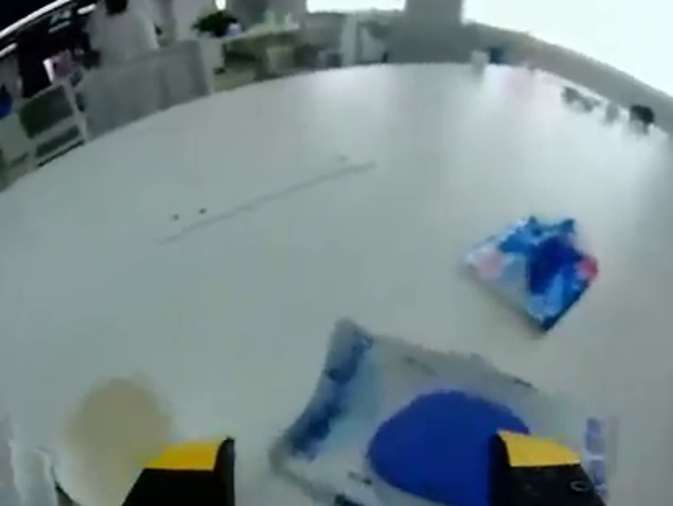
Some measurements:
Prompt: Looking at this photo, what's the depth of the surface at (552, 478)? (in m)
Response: about 0.063 m

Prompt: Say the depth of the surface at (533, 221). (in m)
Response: about 0.343 m

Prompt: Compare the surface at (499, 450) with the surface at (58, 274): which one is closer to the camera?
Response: the surface at (499, 450)

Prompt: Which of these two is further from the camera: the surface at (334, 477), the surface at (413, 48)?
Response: the surface at (413, 48)

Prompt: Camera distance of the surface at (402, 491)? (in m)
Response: about 0.161 m

